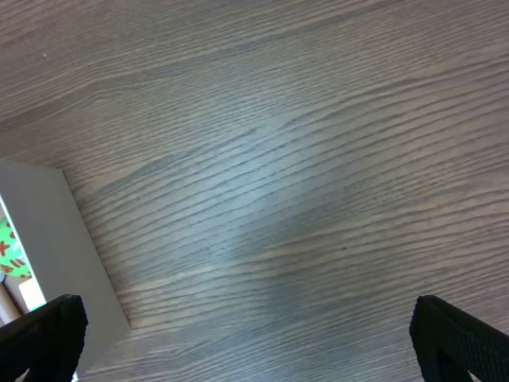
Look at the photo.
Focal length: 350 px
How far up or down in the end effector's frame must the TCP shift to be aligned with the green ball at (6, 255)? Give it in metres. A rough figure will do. It's 0.10 metres down in the gripper's frame.
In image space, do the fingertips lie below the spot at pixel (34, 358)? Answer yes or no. No.
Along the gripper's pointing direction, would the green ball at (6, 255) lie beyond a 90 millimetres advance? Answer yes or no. yes
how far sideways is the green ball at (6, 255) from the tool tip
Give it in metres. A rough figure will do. I'd say 0.21 metres to the left.
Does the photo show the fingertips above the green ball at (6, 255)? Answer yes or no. No.
